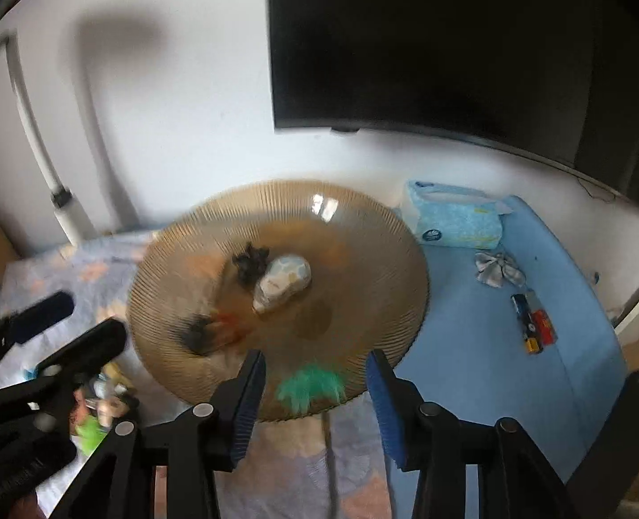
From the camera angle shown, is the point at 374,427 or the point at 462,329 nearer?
the point at 374,427

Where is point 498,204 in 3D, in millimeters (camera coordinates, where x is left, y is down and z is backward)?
(-235, -78, -303)

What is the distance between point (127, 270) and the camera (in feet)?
0.999

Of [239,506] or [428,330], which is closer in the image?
[239,506]

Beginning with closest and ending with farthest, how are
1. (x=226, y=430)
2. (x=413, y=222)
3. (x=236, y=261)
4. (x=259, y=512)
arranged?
(x=226, y=430) → (x=259, y=512) → (x=236, y=261) → (x=413, y=222)

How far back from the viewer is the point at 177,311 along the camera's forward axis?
0.238 m

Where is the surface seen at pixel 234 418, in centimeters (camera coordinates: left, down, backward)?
(2.6, 4.8, -7.0)

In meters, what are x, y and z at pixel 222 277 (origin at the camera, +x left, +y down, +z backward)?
(0.110, 0.019, -0.298)

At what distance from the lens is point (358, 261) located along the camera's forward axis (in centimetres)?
28.9

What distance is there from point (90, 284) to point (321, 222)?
0.324 meters

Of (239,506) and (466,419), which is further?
(466,419)

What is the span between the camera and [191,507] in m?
0.034

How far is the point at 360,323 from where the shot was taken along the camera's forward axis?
0.791 feet

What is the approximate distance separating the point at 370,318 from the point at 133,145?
37.6 cm

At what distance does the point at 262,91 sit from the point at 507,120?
268mm

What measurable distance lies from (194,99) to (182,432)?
343mm

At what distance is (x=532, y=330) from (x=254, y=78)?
1.397 ft

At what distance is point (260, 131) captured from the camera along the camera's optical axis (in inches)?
12.23

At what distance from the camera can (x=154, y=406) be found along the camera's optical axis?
190mm

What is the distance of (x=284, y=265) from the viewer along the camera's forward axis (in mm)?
287

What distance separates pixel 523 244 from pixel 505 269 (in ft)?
0.155

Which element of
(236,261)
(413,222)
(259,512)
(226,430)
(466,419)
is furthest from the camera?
(413,222)

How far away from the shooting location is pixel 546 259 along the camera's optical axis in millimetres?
255
